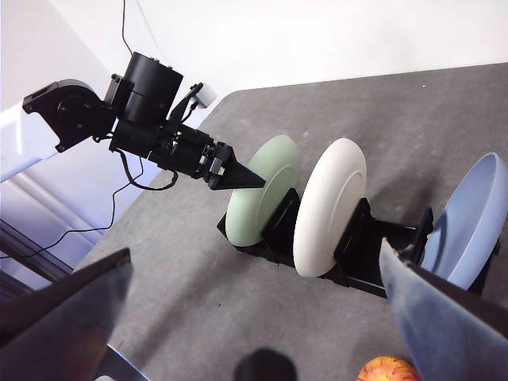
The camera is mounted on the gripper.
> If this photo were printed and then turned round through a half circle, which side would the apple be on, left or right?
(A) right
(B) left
B
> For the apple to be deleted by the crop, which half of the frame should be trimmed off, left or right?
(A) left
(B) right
B
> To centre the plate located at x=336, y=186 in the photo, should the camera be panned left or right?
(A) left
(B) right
B
